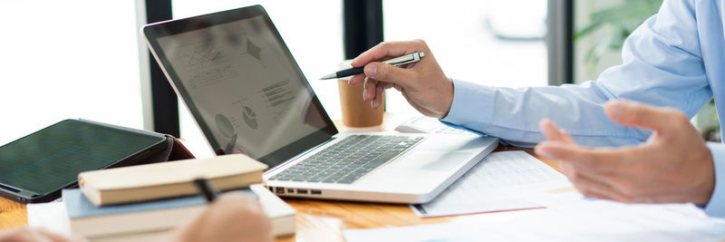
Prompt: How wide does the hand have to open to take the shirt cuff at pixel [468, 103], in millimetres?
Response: roughly 68 mm

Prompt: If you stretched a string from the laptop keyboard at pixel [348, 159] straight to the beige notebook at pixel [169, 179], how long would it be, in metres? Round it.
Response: I get 0.31 m.

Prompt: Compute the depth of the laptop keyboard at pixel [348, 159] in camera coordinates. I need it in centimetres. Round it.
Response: Close to 122 cm.

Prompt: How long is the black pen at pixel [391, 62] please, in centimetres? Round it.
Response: Around 14 cm long.

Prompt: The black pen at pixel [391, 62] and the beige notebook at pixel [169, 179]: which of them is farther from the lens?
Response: The black pen lies farther out.

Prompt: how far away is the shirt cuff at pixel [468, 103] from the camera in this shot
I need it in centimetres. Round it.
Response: Somewhere near 135 cm.

